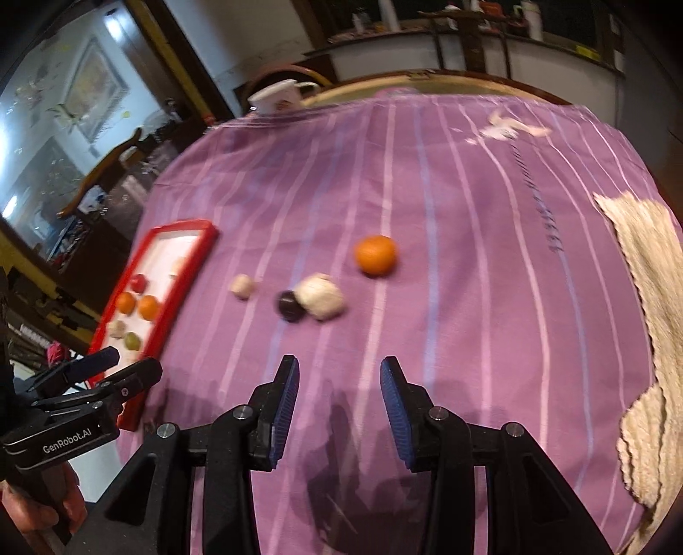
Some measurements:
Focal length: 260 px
Compared to 20 millimeters, is the orange near 375,253 wider? yes
What's the depth to the white cup near 281,97? Answer in a sentence. The depth is 395 millimeters.
Along the viewing direction, how far away is the red-rimmed white tray? Tell me briefly. 364 millimeters.
The orange near 375,253 and the white cup near 281,97: distance? Answer in a sentence. My estimate is 424 millimeters.
How far is the orange near 375,253 from where the picture was taken? Tell me briefly. About 200 millimeters from the camera.
